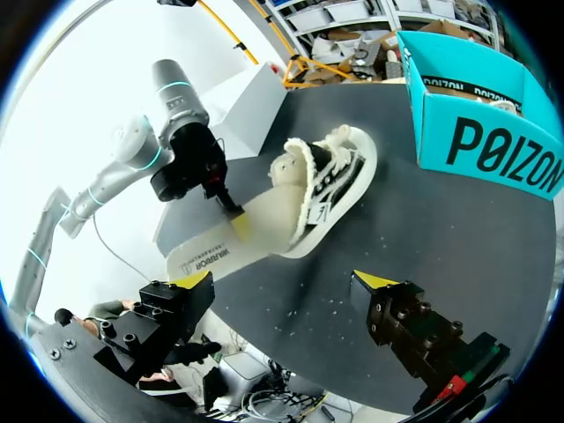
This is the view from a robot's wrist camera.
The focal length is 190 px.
### Depth estimate for the point at <159, 248>, please.
a. 59.6 centimeters b. 27.8 centimeters c. 273.4 centimeters d. 127.6 centimeters
a. 59.6 centimeters

### the point at <166, 100> further from lens than the point at <387, 185>
a. Yes b. No
b. No

### what is distance of the point at <395, 102> to the camera
a. 32.5 centimeters b. 76.4 centimeters c. 49.8 centimeters
a. 32.5 centimeters

### How far into the scene is the point at <344, 262>, counting from the camera?
a. 12.5 centimeters b. 26.8 centimeters
b. 26.8 centimeters

### Which object, the point at <146, 256> or the point at <352, 151>, has more distance to the camera?
a. the point at <146, 256> b. the point at <352, 151>
a. the point at <146, 256>

### Between the point at <395, 102> and the point at <344, 262>, what's the distance?
a. 37.5 centimeters b. 16.0 centimeters c. 24.5 centimeters
a. 37.5 centimeters

### What is the distance between the point at <159, 248> and the point at <387, 185>, measured point to point?
a. 75.1 centimeters b. 164.6 centimeters
a. 75.1 centimeters

